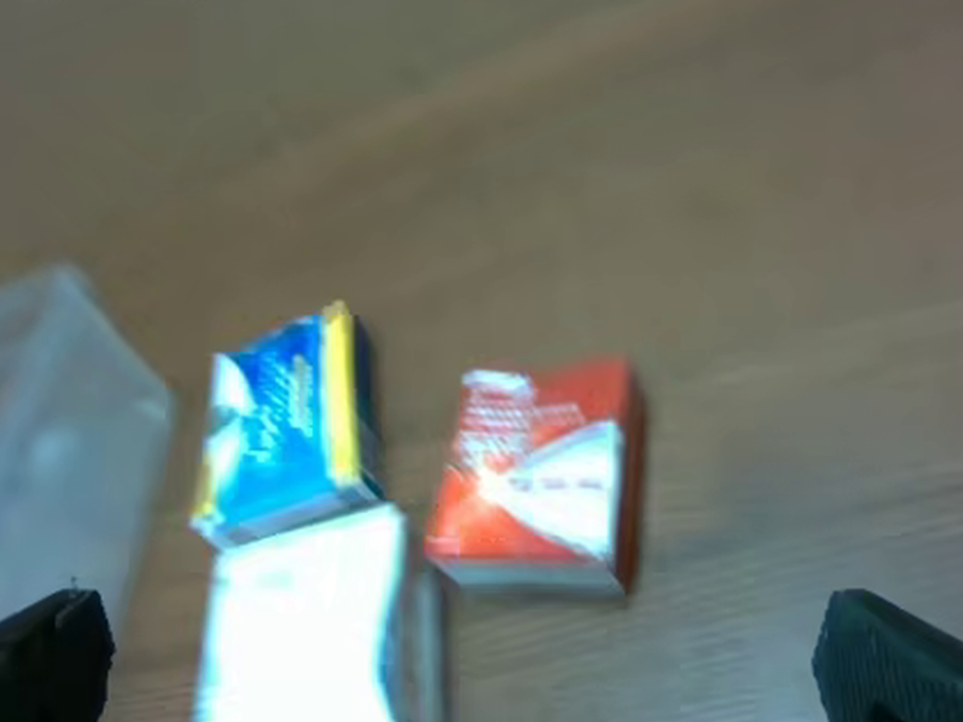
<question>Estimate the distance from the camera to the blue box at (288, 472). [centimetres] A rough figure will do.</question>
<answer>33</answer>
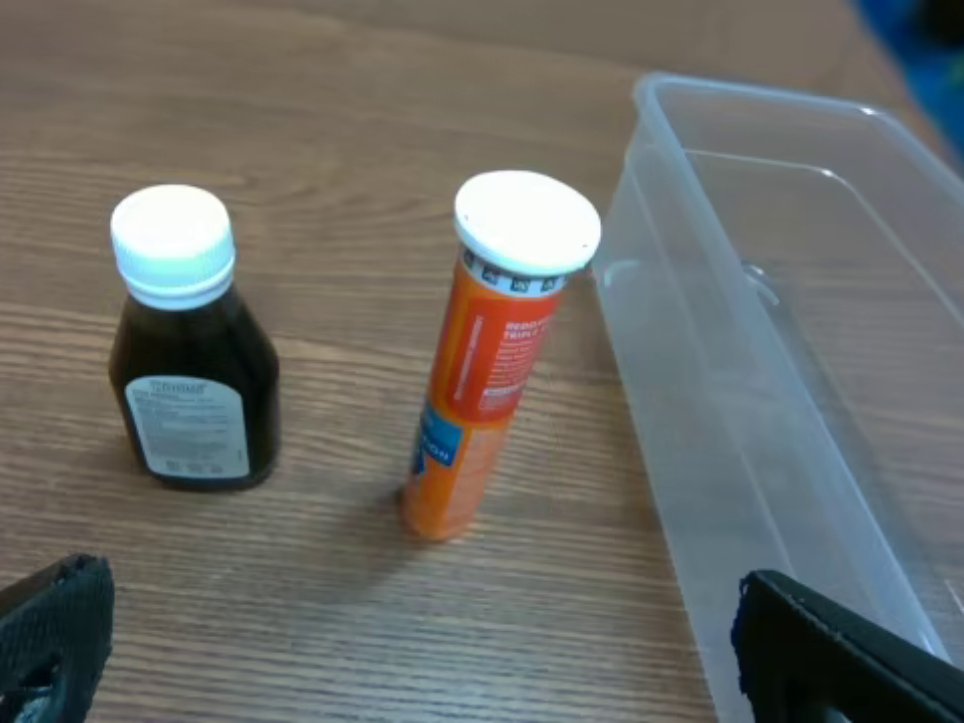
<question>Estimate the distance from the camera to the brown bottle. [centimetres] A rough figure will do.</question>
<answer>19</answer>
